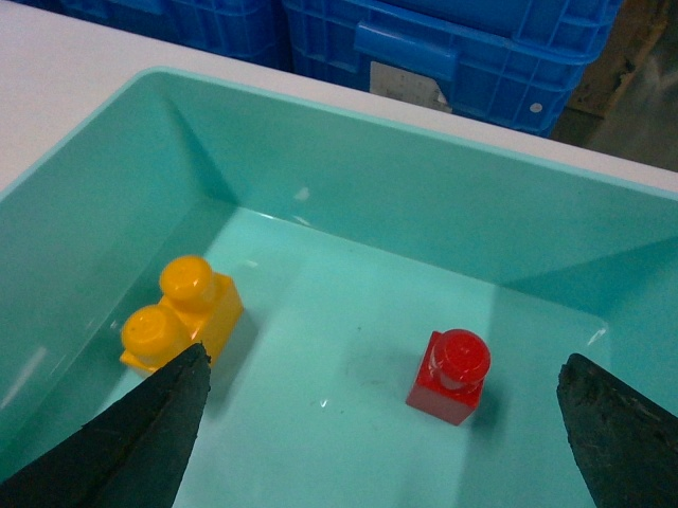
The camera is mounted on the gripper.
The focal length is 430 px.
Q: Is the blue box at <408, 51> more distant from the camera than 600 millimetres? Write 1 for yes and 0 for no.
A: 0
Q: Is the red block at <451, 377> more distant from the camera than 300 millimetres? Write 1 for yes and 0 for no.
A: 0
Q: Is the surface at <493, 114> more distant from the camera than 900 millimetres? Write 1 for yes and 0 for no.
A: 0
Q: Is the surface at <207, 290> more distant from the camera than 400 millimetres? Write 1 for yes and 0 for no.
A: 0
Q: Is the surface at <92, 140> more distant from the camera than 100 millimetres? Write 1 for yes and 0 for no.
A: 1
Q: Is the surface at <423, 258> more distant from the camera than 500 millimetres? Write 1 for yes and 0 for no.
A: 0
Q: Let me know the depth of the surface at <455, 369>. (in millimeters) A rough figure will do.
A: 191 millimetres
